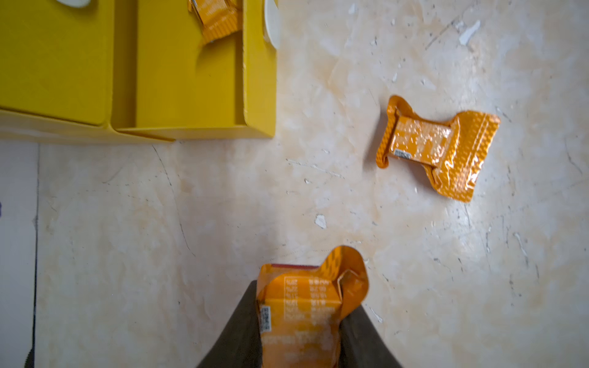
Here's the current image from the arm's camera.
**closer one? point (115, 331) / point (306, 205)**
Point (306, 205)

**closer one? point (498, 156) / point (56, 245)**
Point (498, 156)

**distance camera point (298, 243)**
0.214 m

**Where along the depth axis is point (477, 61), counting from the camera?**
0.177 m

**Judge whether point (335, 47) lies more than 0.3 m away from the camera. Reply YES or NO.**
NO

